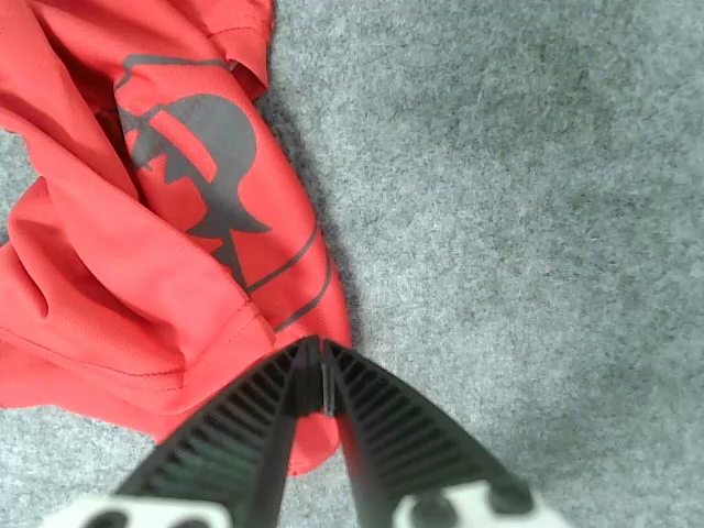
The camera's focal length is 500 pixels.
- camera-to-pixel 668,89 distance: 20.7 centimetres
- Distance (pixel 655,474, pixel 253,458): 25.1 centimetres
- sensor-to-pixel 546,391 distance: 24.3 centimetres
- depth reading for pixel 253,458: 8.3 centimetres
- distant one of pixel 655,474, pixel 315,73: pixel 655,474
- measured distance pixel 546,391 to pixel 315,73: 18.3 centimetres
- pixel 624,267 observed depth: 22.7 centimetres
